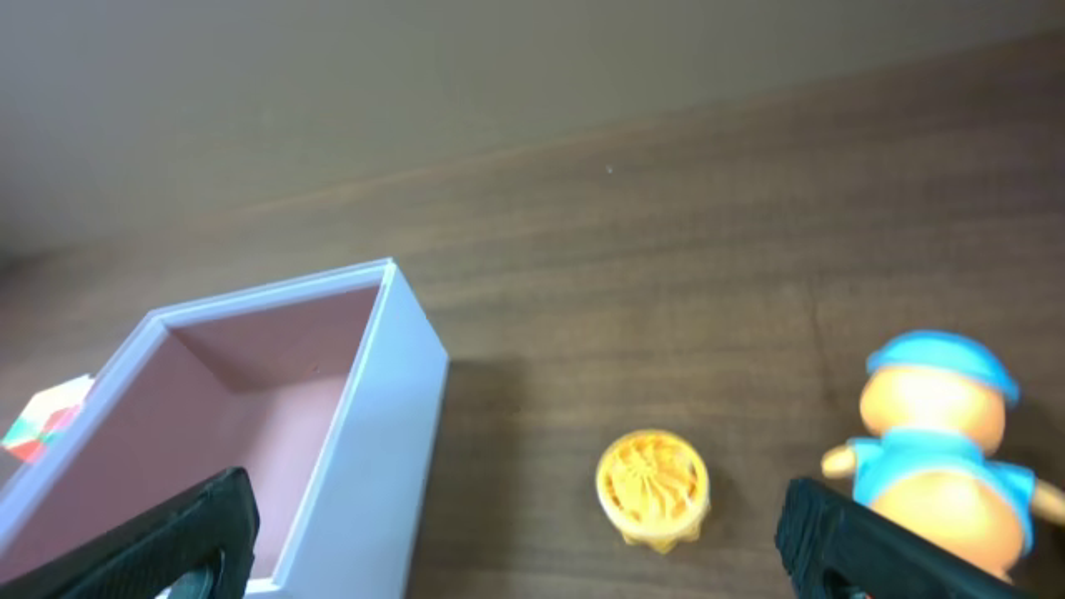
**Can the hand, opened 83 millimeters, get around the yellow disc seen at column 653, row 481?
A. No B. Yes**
B

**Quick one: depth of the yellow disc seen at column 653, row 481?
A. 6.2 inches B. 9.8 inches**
B

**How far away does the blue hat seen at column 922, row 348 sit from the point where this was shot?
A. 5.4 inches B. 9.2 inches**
B

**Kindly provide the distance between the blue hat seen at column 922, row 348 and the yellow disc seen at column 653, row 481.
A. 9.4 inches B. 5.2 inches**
B

